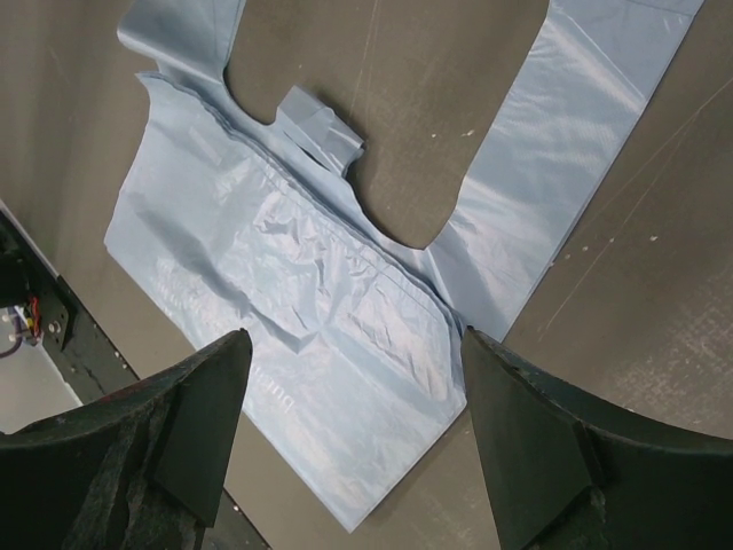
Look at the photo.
Which is the far one, pixel (60, 374) or pixel (383, 215)? Format: JSON
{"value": "pixel (60, 374)"}
Which is the far one, pixel (280, 92) or pixel (175, 470)? Format: JSON
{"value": "pixel (280, 92)"}
Which is the far one, pixel (693, 337) or pixel (554, 477)? Format: JSON
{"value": "pixel (693, 337)"}
How much distance separates the camera from pixel (452, 426)? (Unit: cm) Format: JSON
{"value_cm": 26.8}
Pixel (280, 92) to pixel (554, 477), how far? (Unit: cm) Format: JSON
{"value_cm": 27.4}
From pixel (693, 337), how far is pixel (175, 470)? (Unit: cm) Format: JSON
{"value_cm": 20.9}
